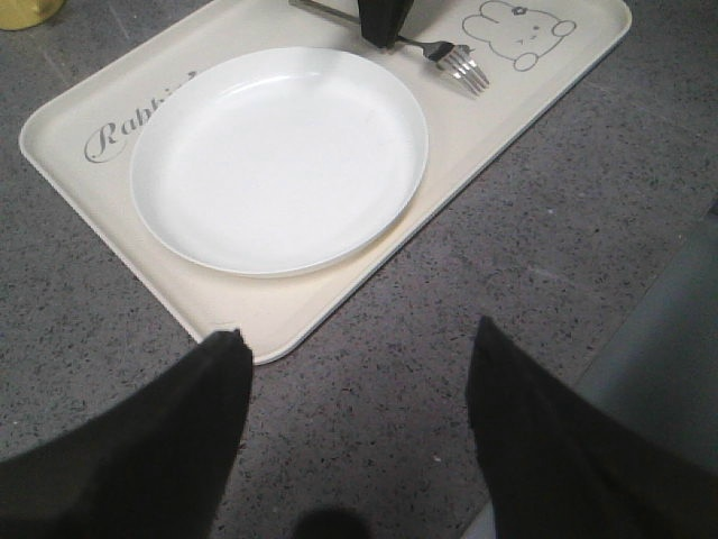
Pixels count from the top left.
Teleop here, how wide is the white plate so I can set the jaws, in millimeters? Tell me briefly. Just about 182 mm.
